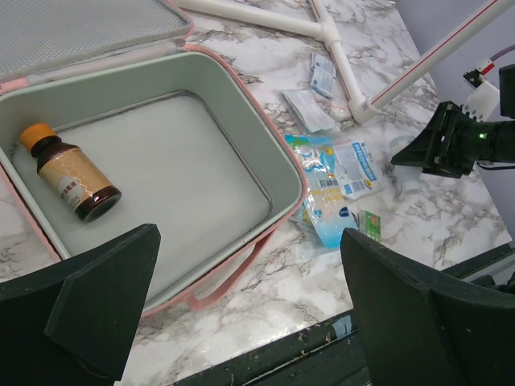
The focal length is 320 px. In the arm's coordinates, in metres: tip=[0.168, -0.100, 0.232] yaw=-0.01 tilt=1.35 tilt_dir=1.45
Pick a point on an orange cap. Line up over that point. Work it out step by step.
Orange cap: pixel (38, 132)
Where the gripper would land: (176, 284)
Gap right in the image ~ -0.137 m
Gap up in the image ~ 0.133 m
Image right, in the arm's axes = (cos(yaw), sin(yaw)) = (cos(-0.01), sin(-0.01)) = (1.000, -0.010)
Image up, in the arm's axes = (-sin(yaw), cos(yaw)) = (0.010, 1.000)
Move = gap right * image right + gap up * image up = -0.137 * (1.000, -0.010) + 0.133 * (0.010, 1.000) = (-0.136, 0.134) m
New position = tip + move = (0.168, -0.100) + (-0.136, 0.134) = (0.032, 0.034) m
Distance to move = sqrt((-0.136)**2 + 0.134**2) = 0.191 m
Already lined up (within 0.02 m)? 0.191 >= 0.02, so no
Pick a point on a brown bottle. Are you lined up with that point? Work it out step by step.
Brown bottle: pixel (83, 186)
Where the gripper would land: (176, 284)
Gap right in the image ~ -0.089 m
Gap up in the image ~ 0.084 m
Image right, in the arm's axes = (cos(yaw), sin(yaw)) = (cos(-0.01), sin(-0.01)) = (1.000, -0.010)
Image up, in the arm's axes = (-sin(yaw), cos(yaw)) = (0.010, 1.000)
Move = gap right * image right + gap up * image up = -0.089 * (1.000, -0.010) + 0.084 * (0.010, 1.000) = (-0.088, 0.085) m
New position = tip + move = (0.168, -0.100) + (-0.088, 0.085) = (0.080, -0.015) m
Distance to move = sqrt((-0.088)**2 + 0.085**2) = 0.122 m
Lined up (within 0.02 m)? 0.122 >= 0.02, so no
